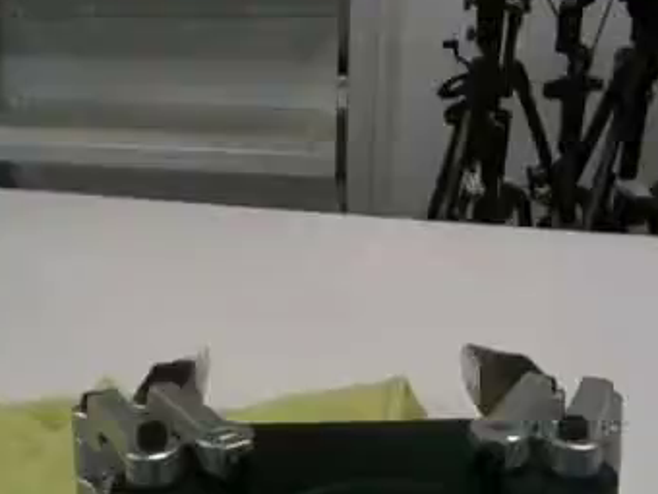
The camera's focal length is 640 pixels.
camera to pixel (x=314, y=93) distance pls 1.422 m.
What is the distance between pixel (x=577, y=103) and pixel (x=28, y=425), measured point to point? 1.041 m.
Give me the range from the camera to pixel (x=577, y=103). 1.111 m.
